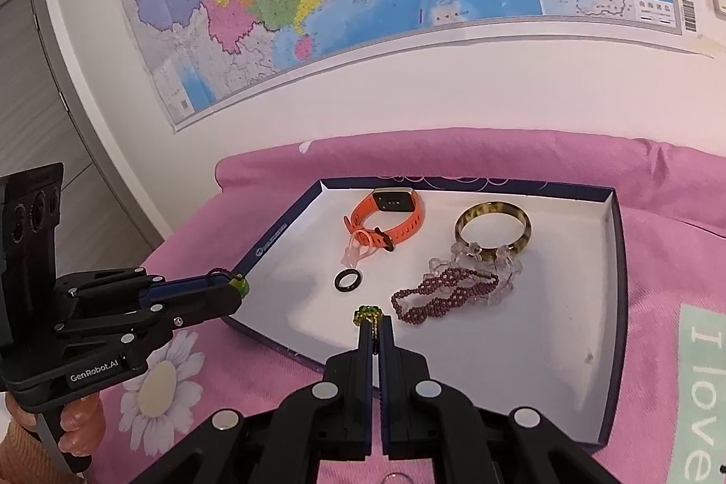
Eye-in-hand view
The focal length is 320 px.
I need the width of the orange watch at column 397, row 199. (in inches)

My estimate is 2.6 in.

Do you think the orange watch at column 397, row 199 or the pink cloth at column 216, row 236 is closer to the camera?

The orange watch is nearer.

